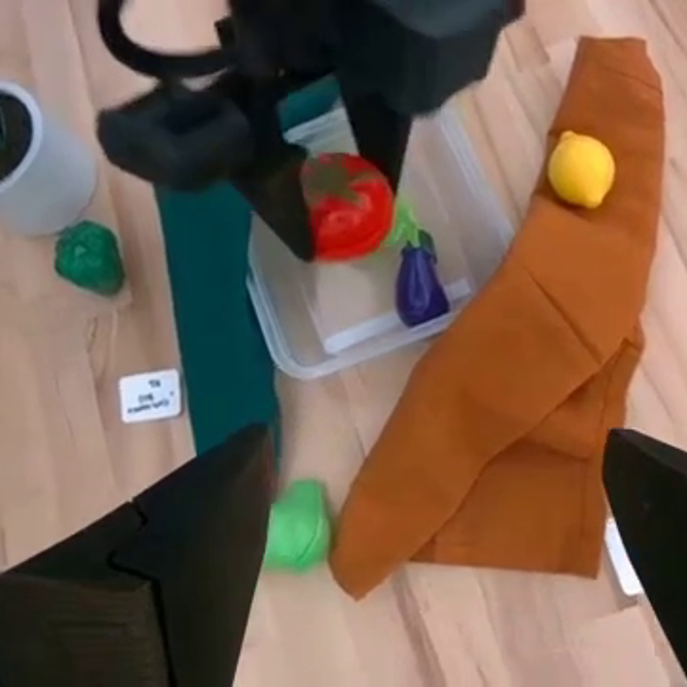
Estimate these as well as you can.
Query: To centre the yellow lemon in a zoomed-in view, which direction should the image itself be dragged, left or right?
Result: left
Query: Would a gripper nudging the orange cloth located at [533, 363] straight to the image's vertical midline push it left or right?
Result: left
